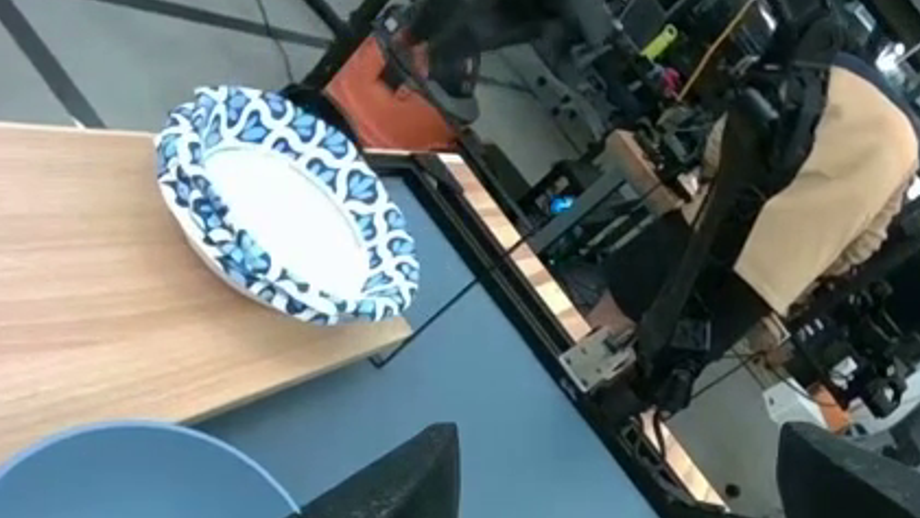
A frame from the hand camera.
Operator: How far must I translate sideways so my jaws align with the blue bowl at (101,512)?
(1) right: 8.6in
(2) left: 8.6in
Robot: (2)
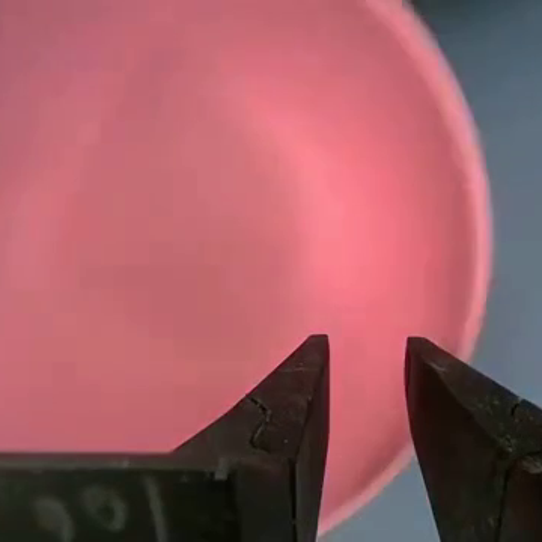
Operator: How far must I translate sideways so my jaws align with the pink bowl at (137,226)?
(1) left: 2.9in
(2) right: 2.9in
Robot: (1)
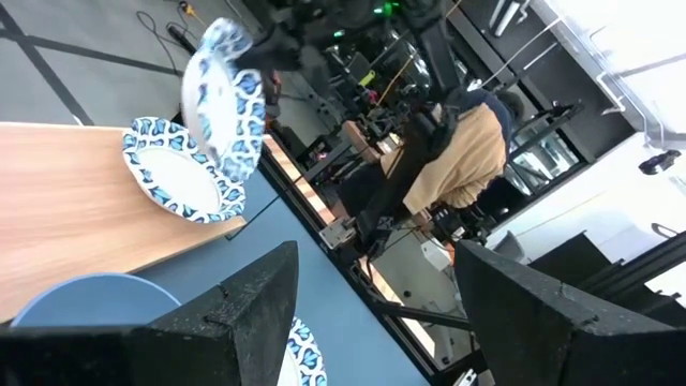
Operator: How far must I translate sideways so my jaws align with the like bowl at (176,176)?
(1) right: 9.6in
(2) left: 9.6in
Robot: (2)
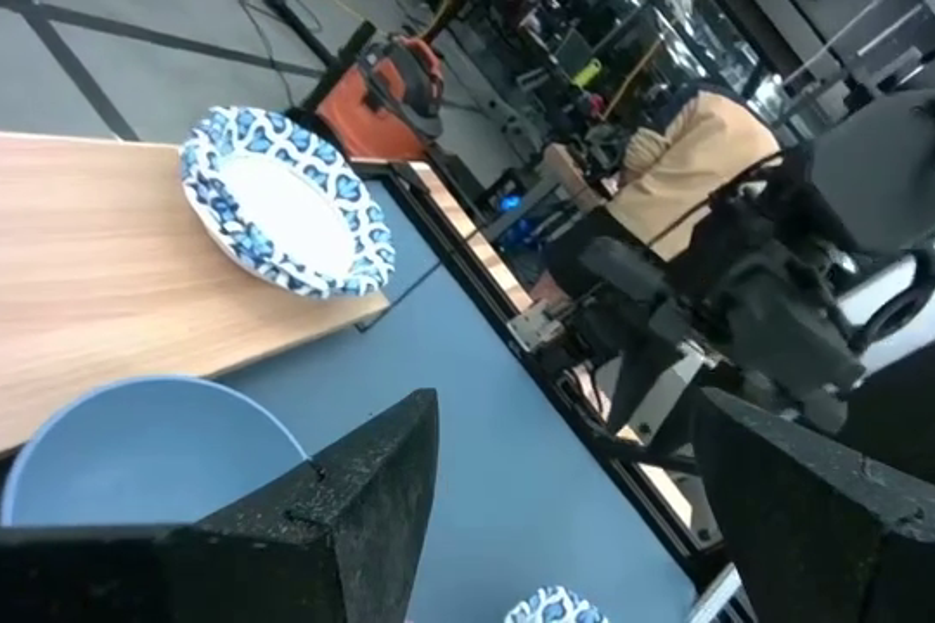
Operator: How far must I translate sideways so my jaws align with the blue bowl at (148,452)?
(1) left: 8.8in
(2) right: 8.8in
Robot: (1)
